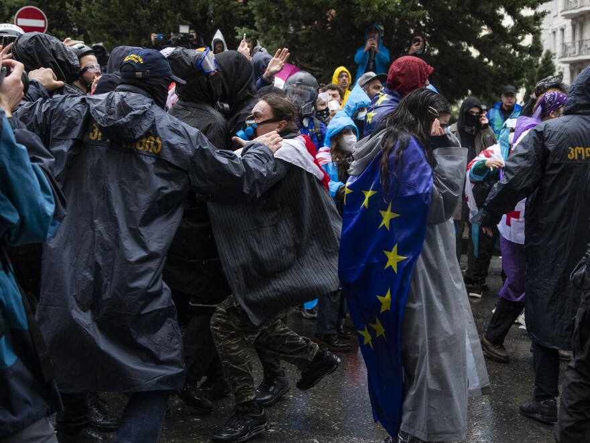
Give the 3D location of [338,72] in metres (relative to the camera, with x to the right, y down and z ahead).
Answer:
(0.54, -1.83, 9.35)

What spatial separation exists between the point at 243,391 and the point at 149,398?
1.05 meters

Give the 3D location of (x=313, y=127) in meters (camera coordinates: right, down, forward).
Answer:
(0.17, -0.89, 7.17)

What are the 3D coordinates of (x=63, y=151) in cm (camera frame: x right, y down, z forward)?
(-105, -32, 344)

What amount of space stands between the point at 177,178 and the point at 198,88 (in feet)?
4.17

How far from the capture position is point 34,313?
2633 millimetres

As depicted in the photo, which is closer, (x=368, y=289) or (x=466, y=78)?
(x=368, y=289)

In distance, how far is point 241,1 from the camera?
17.0 metres

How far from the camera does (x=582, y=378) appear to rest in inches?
141

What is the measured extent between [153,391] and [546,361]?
260cm

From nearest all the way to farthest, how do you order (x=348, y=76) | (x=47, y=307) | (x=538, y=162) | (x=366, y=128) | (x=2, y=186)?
1. (x=2, y=186)
2. (x=47, y=307)
3. (x=538, y=162)
4. (x=366, y=128)
5. (x=348, y=76)

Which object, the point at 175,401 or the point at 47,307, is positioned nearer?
the point at 47,307

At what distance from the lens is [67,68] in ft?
15.3

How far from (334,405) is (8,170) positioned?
10.3 feet

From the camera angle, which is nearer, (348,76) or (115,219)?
(115,219)

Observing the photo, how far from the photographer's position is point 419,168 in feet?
12.4

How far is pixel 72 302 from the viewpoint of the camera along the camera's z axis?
10.7 ft

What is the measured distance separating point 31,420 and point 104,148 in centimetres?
138

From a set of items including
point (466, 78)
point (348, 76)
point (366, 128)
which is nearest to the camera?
point (366, 128)

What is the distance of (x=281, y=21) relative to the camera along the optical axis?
38.8 feet

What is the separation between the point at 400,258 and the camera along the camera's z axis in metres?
3.79

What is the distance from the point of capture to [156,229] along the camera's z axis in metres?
3.47

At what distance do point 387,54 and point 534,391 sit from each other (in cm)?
679
